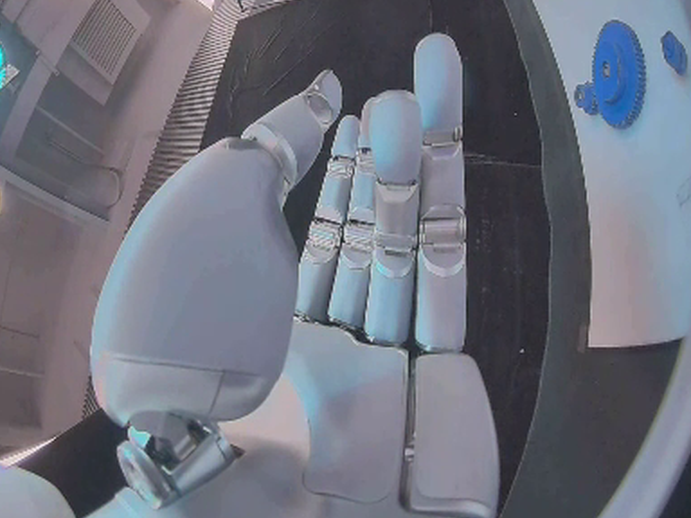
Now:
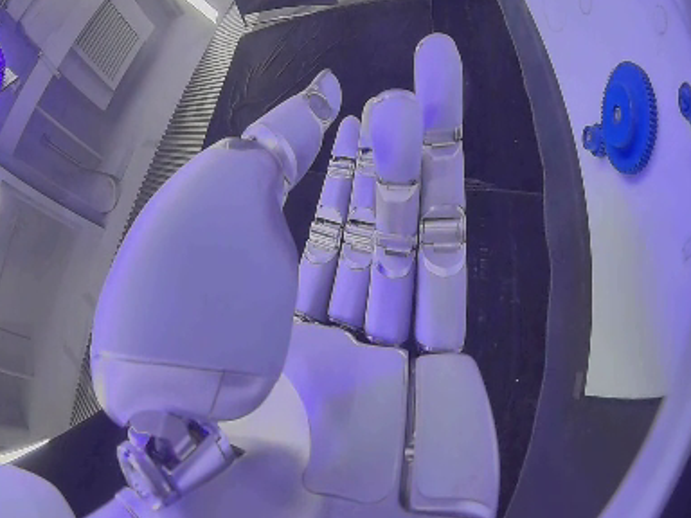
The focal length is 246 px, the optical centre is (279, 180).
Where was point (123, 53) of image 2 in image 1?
[120, 46]
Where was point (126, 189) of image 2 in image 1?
[130, 181]
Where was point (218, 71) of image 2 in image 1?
[216, 58]
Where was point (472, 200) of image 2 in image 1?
[472, 176]
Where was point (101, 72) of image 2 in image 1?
[99, 67]
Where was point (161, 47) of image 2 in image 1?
[158, 38]
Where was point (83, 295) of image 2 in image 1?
[91, 290]
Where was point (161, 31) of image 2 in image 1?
[157, 22]
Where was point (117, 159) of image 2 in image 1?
[119, 152]
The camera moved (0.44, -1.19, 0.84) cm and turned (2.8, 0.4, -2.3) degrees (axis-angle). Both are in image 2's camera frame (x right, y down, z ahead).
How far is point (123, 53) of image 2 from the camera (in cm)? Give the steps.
Match in image 1: (120, 46)
Lens distortion: too large to triangulate
Estimated depth ~ 160.6 cm
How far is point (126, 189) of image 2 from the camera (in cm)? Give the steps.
Match in image 1: (130, 181)
Lens distortion: too large to triangulate
Estimated depth ~ 166.2 cm
